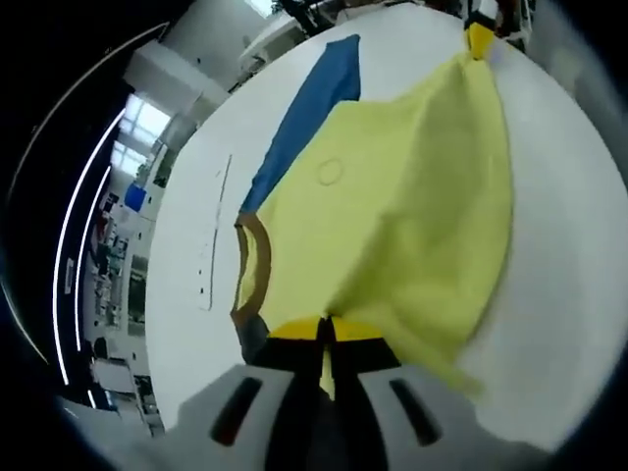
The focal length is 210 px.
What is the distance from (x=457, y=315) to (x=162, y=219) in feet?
2.832

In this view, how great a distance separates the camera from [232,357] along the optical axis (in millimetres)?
210

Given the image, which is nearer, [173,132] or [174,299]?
[174,299]

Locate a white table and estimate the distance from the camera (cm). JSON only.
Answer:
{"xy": [196, 285], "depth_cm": 30.3}

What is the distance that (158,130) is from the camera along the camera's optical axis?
3.259 meters

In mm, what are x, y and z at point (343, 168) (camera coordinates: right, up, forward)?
(21, 61, 196)

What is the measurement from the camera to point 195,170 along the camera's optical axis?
50.2 centimetres

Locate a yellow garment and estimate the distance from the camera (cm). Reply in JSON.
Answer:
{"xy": [392, 216], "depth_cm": 13.9}

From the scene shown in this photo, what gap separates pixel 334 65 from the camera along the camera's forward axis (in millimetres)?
290

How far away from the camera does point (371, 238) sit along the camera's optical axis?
14.9 centimetres

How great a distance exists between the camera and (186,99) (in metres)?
2.813

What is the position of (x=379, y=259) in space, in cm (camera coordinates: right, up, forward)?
(3.9, -2.0, 13.8)

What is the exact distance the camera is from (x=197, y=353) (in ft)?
0.840

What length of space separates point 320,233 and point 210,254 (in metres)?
0.215

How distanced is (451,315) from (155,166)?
316.3 cm

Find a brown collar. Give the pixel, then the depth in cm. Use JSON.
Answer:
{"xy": [257, 257], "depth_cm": 22.1}

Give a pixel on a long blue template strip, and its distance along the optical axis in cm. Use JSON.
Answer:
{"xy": [304, 118], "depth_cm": 26.8}

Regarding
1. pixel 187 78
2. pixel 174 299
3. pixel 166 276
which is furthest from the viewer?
pixel 187 78

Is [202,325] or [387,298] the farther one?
[202,325]

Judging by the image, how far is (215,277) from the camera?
274 millimetres

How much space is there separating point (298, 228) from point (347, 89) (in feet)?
0.677
